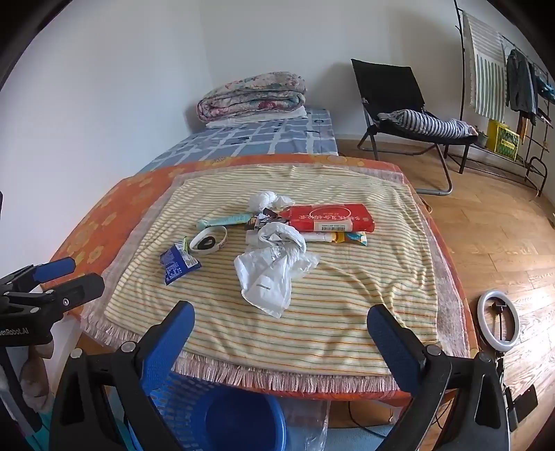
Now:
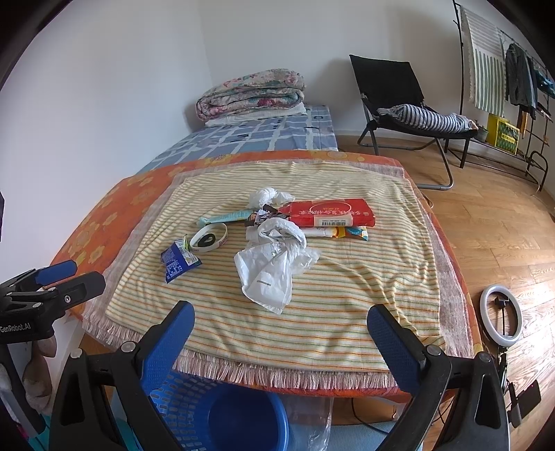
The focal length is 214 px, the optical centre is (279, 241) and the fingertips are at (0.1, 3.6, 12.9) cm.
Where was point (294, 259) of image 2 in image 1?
[293, 263]
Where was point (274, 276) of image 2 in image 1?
[273, 280]
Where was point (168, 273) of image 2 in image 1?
[168, 275]
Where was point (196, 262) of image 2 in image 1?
[196, 264]
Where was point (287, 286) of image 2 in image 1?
[286, 290]
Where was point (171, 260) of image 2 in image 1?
[171, 262]
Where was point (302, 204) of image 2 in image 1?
[302, 208]
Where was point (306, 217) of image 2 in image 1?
[306, 221]
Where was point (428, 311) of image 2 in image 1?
[425, 316]
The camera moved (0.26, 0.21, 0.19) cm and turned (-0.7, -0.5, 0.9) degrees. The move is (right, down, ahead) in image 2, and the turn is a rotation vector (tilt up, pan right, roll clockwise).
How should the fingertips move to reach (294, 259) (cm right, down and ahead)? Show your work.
In image 1: (293, 263)
Lens distortion: small
Without the rotation = (293, 263) rotated by (0.7, 0.5, -0.9) degrees = (295, 260)
Disparity in x = 295 - 294 = 1 px, too small to triangulate
Depth by eye ≈ 27.5 cm
Right of the camera = (x - centre x) · depth / focal length = (294 - 279) · 27.5 / 214 = 1.9 cm
Down from the camera = (y - centre y) · depth / focal length = (259 - 241) · 27.5 / 214 = 2.3 cm
From the fingertips = (right, down, depth) - fingertips = (1.9, 2.3, 27.5) - (0.1, 3.6, 12.9) = (1.8, -1.3, 14.6) cm
Would the fingertips close on that exact spot? no
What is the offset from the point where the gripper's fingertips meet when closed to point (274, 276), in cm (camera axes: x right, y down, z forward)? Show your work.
In image 1: (273, 280)
Lens distortion: small
Without the rotation = (273, 280) rotated by (0.7, 0.5, -0.9) degrees = (275, 277)
Disparity in x = 275 - 274 = 1 px, too small to triangulate
Depth by eye ≈ 26.7 cm
Right of the camera = (x - centre x) · depth / focal length = (274 - 279) · 26.7 / 214 = -0.6 cm
Down from the camera = (y - centre y) · depth / focal length = (276 - 241) · 26.7 / 214 = 4.4 cm
From the fingertips = (right, down, depth) - fingertips = (-0.6, 4.4, 26.7) - (0.1, 3.6, 12.9) = (-0.7, 0.8, 13.8) cm
Would the fingertips close on that exact spot? no
